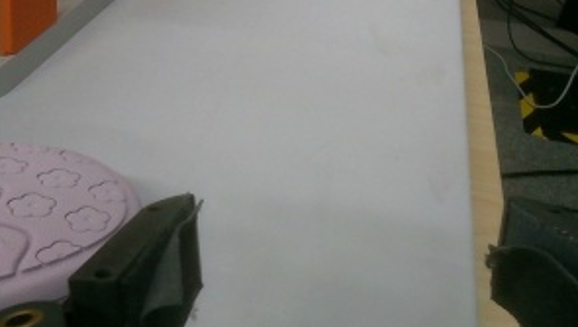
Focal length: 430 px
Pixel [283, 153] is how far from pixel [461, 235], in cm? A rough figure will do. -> 8 cm or so.
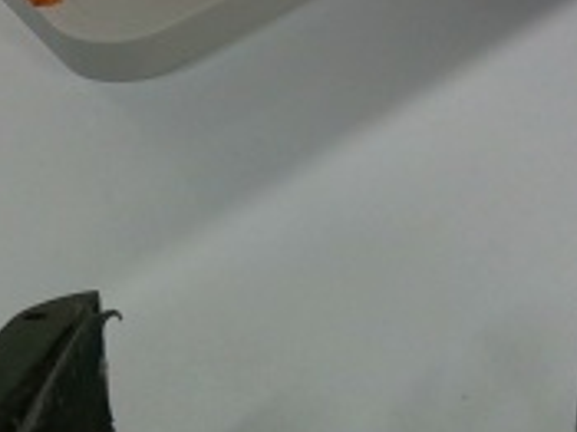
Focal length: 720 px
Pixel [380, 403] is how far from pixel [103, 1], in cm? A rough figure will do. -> 13 cm or so.
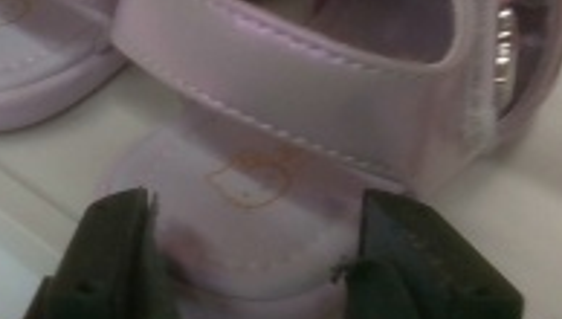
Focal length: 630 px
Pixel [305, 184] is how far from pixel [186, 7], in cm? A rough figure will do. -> 5 cm or so.
